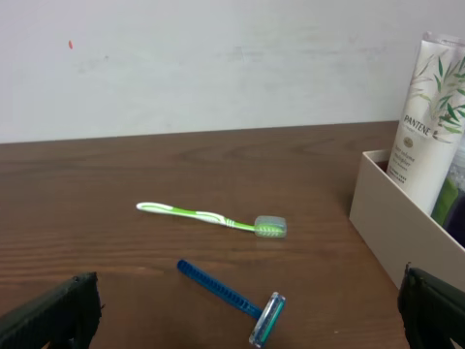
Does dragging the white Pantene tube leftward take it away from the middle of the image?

No.

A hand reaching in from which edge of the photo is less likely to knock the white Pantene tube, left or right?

Left.

